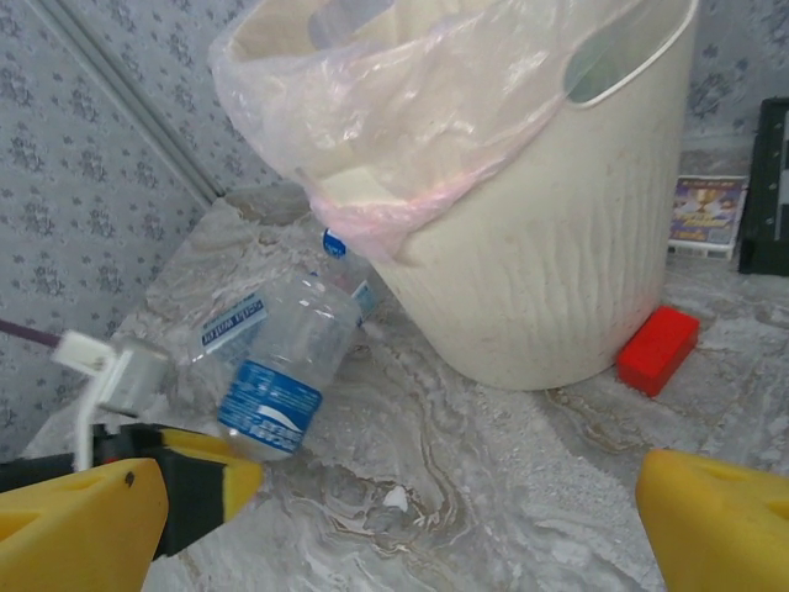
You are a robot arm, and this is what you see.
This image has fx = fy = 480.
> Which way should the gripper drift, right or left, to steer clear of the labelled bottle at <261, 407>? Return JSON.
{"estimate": "right"}
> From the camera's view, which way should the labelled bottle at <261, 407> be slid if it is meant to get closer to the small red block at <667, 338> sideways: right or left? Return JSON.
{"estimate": "right"}
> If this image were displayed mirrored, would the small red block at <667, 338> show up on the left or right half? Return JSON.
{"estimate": "left"}
